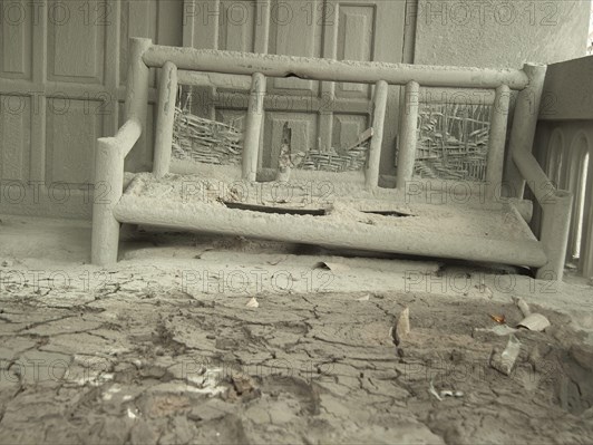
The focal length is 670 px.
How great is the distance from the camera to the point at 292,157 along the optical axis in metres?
4.93

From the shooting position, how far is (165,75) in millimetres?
4676

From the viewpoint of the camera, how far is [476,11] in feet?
17.5

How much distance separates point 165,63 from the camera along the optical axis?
4.69m

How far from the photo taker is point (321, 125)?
5.47 metres

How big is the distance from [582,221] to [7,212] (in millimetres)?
4493

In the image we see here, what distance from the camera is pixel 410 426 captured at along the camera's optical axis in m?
2.27

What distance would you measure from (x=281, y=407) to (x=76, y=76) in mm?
4108

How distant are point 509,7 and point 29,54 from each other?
3.95 metres

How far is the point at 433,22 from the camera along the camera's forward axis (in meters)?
5.35

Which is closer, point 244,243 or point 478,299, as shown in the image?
point 478,299

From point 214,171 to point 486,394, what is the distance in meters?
2.73

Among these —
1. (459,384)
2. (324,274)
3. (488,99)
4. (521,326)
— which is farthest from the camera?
(488,99)

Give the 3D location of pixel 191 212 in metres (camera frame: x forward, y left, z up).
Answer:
(4.14, 0.65, 0.06)

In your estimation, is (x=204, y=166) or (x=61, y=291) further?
(x=204, y=166)

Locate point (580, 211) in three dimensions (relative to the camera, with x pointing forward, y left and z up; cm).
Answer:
(448, -189, 7)

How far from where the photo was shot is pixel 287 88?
214 inches

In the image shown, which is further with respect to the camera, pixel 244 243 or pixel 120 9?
pixel 120 9

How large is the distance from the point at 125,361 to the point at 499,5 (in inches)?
166

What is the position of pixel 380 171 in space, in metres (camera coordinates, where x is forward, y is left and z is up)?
(5.45, -0.68, 0.42)

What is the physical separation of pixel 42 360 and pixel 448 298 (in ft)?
7.02

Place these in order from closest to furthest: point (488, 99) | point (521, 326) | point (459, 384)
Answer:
point (459, 384) → point (521, 326) → point (488, 99)

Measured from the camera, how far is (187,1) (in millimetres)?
5411
